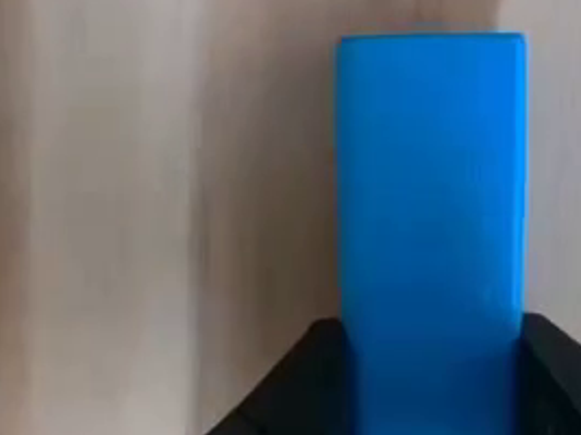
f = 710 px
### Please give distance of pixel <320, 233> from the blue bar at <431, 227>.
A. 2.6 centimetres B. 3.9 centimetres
A

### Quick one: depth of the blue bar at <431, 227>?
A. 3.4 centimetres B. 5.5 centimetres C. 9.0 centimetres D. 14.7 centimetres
C

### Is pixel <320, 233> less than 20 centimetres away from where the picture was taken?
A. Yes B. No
A

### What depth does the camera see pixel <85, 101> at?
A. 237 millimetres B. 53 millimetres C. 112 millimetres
C

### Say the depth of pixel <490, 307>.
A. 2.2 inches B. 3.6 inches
B

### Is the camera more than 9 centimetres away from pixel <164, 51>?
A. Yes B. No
A

